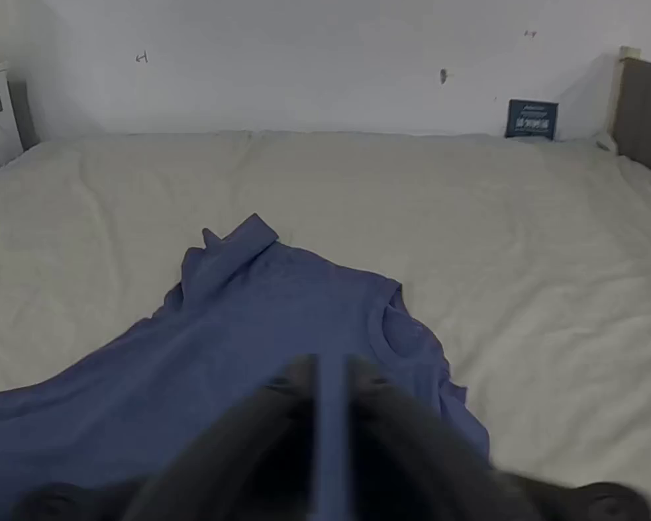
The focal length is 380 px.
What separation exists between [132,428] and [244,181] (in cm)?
55.6

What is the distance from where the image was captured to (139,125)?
1.165m

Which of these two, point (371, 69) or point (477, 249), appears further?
point (371, 69)

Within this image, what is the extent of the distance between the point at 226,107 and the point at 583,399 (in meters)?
1.164

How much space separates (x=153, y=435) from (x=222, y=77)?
3.427 ft

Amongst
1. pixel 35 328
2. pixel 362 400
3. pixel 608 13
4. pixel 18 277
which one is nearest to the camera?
pixel 362 400

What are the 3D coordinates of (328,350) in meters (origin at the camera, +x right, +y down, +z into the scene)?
(0.003, 0.099, 0.406)

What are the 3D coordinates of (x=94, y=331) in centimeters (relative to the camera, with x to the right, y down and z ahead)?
(-29.2, 10.0, 42.2)

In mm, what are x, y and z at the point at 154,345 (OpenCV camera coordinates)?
(-194, 103, 402)

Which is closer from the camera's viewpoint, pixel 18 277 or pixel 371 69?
pixel 18 277

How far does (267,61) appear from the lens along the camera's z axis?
1.005 m

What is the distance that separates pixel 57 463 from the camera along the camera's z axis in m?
0.274

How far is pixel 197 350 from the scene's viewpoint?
0.403 m

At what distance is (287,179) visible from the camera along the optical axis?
76.8 cm

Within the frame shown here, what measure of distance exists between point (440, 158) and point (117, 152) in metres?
0.885

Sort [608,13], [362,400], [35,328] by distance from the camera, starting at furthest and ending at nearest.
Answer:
[608,13]
[35,328]
[362,400]

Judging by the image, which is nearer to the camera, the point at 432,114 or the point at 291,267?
the point at 291,267

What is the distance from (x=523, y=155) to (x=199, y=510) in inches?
40.23

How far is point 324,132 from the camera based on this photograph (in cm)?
106.1

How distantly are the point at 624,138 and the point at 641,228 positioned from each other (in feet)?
1.669

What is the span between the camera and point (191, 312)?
1.463 ft

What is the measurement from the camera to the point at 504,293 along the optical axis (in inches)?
18.22

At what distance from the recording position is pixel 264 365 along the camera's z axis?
0.391 m
